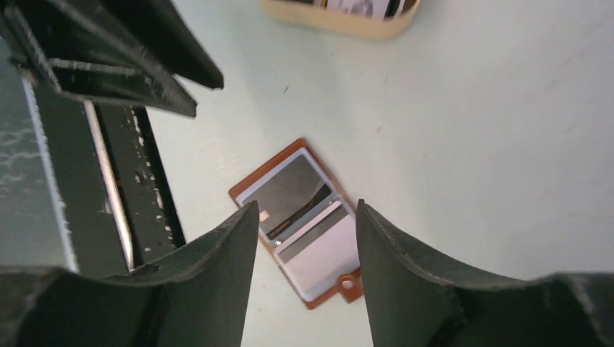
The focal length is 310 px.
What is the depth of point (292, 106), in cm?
36.1
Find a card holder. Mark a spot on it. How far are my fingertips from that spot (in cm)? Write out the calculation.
Where the fingertips would meet: at (306, 209), depth ~ 14.9 cm
Card holder: at (308, 211), depth ~ 33.2 cm
Forward = object depth - fingertip depth = 33.2 - 14.9 = 18.3 cm
Right of the fingertips ~ 0.0 cm
Down from the fingertips ~ 2.3 cm
Total distance = sqrt(forward**2 + right**2 + down**2) = sqrt(18.3**2 + 0.0**2 + 2.3**2) = 18.4 cm
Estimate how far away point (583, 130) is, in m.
0.33
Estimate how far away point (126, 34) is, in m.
0.16
